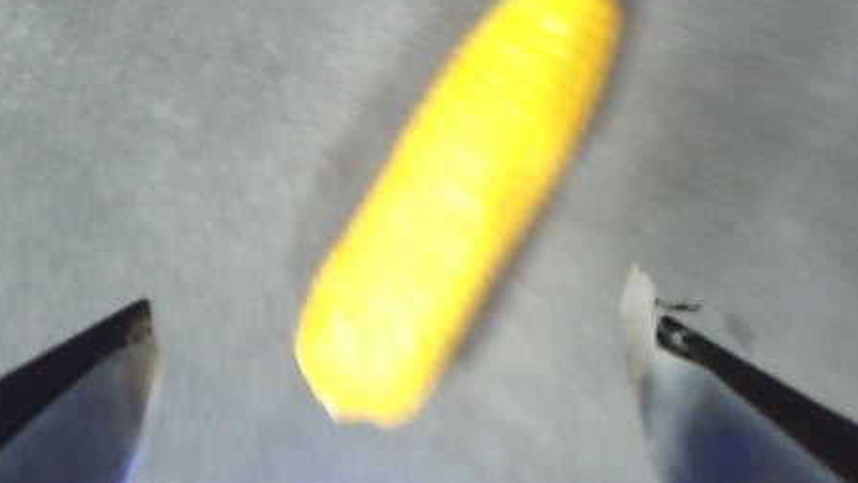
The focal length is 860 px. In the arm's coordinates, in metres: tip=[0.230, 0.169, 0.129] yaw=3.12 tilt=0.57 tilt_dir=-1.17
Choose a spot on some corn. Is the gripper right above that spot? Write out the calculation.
Corn: pixel (464, 197)
Going straight down, the gripper lands at: (498, 304)
Error right in the picture: about -0.005 m
Error up in the picture: about 0.028 m
Picture right, in the arm's axes = (cos(yaw), sin(yaw)) = (cos(3.12), sin(3.12)) = (-1.000, 0.022)
Picture up, in the arm's axes = (-sin(yaw), cos(yaw)) = (-0.022, -1.000)
Move = error right * picture right + error up * picture up = -0.005 * (-1.000, 0.022) + 0.028 * (-0.022, -1.000) = (0.004, -0.028) m
Target = tip + move = (0.230, 0.169) + (0.004, -0.028) = (0.234, 0.141) m
Length of the move = sqrt(0.004^2 + (-0.028)^2) = 0.028 m
Lined up (within 0.02 m)? 0.028 >= 0.02, so no
